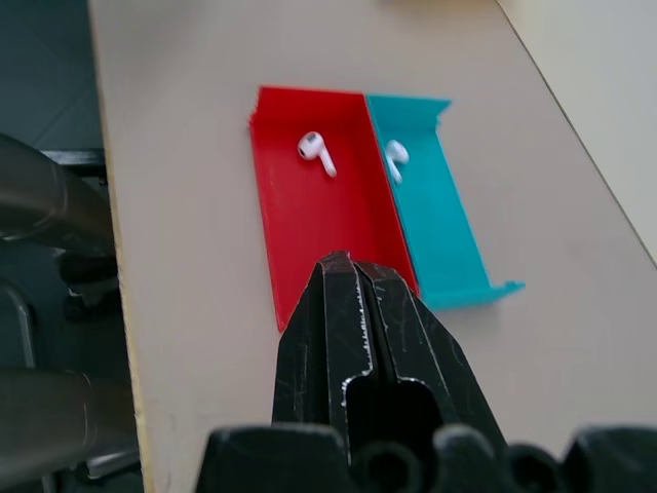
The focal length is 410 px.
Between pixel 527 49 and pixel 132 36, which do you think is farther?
pixel 527 49

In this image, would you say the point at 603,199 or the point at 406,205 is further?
the point at 603,199

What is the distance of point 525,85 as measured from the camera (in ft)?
1.31

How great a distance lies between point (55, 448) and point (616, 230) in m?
0.53

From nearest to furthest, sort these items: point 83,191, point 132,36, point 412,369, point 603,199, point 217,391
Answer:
point 412,369, point 217,391, point 132,36, point 603,199, point 83,191

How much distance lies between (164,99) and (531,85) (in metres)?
0.35

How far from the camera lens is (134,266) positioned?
0.712ft

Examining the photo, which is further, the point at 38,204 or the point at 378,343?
the point at 38,204

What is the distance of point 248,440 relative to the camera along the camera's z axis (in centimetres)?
4.7

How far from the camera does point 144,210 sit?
9.14 inches

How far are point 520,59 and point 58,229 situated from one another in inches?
21.18

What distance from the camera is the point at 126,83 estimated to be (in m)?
0.26

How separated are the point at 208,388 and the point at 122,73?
211mm

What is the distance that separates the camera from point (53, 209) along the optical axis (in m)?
0.43

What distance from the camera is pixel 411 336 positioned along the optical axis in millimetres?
65

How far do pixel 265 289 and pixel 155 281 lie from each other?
0.06 meters

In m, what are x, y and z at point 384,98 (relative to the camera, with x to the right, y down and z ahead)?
(0.043, -0.104, 0.287)

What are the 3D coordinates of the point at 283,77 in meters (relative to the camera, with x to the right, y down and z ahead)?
(-0.031, -0.127, 0.306)

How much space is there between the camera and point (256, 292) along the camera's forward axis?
0.758 feet

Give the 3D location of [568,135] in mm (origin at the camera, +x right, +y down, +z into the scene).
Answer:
(234, -105, 385)

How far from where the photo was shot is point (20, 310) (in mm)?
827

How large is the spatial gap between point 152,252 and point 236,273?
48mm

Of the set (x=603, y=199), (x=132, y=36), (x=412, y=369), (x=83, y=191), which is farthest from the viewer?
(x=83, y=191)
